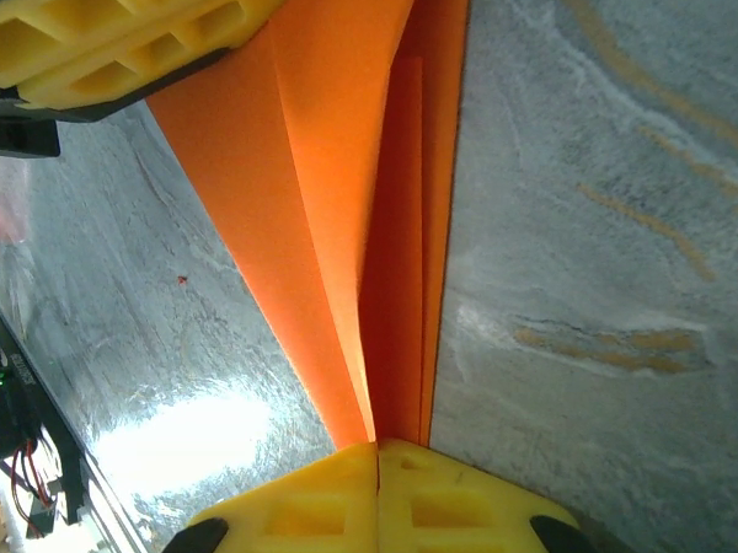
Q: Tell me if the paper at (x=348, y=210) is beyond 100 mm from the camera.
A: no
Q: Please tell me the depth of pixel (x=652, y=322) as seen from the camera.
A: Around 57 mm.
Q: From where this photo was taken, how far away is pixel (x=277, y=403)?
A: Its depth is about 121 mm.
Q: How far do you reckon the paper at (x=348, y=210) is from pixel (x=591, y=411)?
A: Just about 50 mm.
Q: Farther one, pixel (x=591, y=411) or pixel (x=252, y=301)?
A: My answer is pixel (x=252, y=301).
